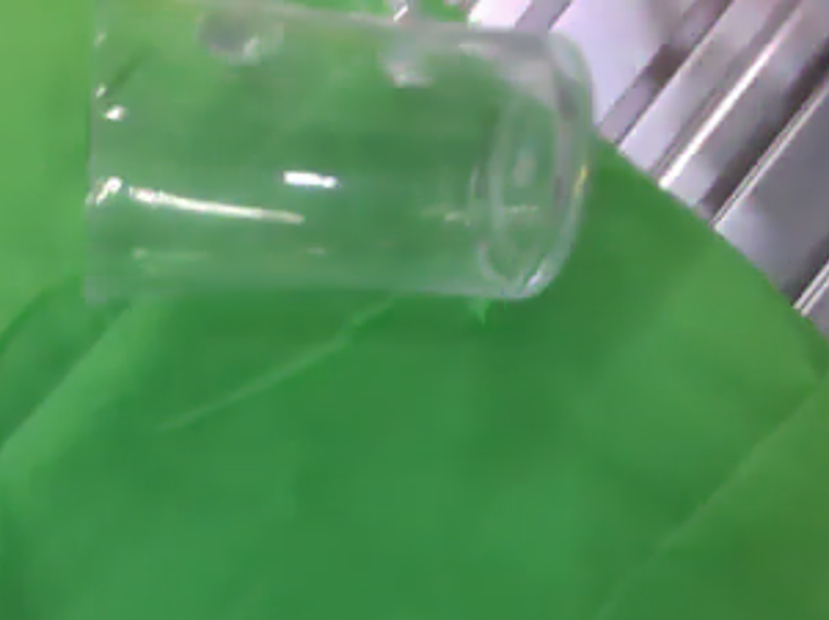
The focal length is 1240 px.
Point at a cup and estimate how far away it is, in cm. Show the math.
Pixel: (337, 150)
Edges: (92, 150), (588, 150)
Size in pixels = 588 − 92 = 496 px
Physical size ≈ 14.3 cm
Depth = focal length × physical size ÷ size in pixels = 1240 × 14.3 ÷ 496 = 35.8 cm
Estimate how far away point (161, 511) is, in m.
0.372
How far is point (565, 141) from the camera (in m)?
0.362
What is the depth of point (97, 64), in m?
0.352
